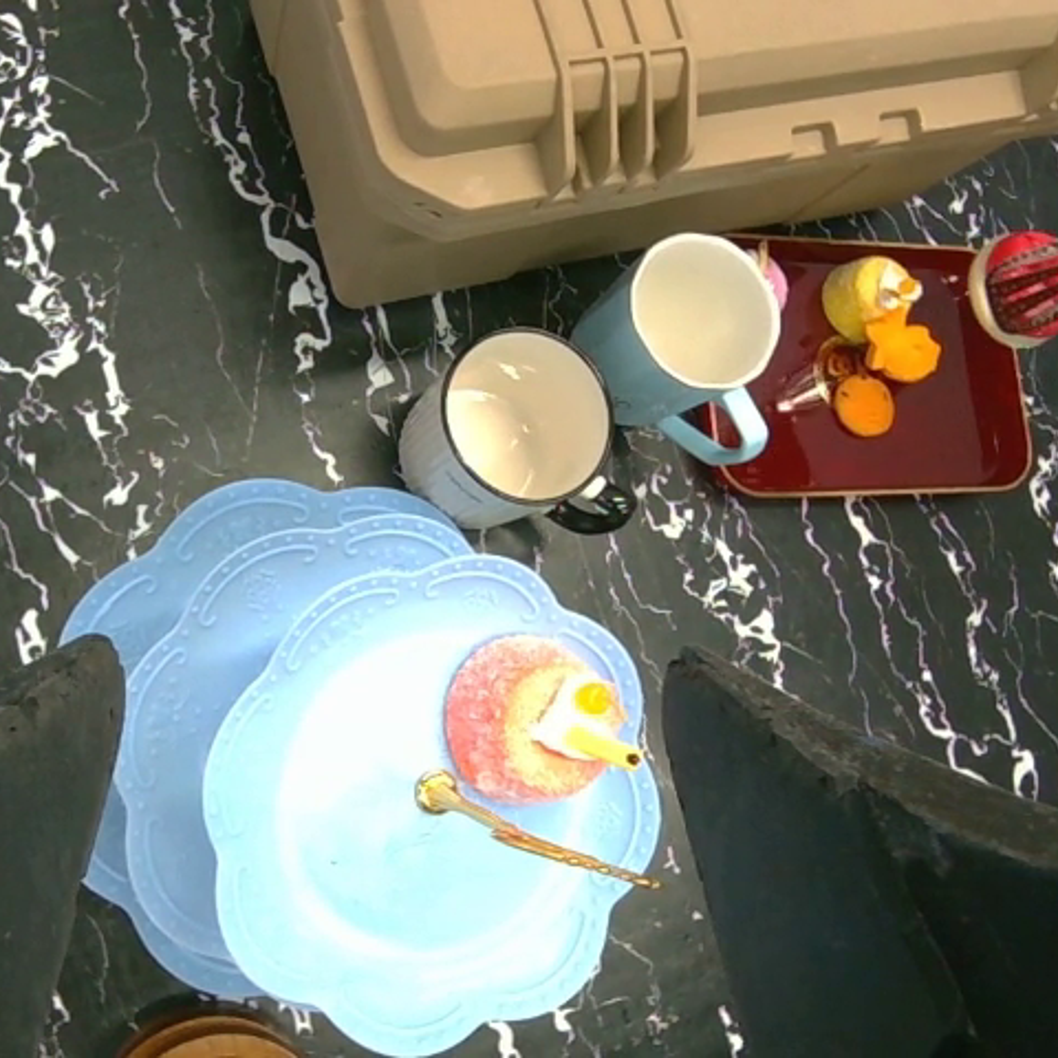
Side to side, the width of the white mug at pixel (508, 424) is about eleven centimetres.
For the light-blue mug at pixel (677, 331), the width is ten centimetres.
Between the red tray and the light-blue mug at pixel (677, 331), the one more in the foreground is the light-blue mug.
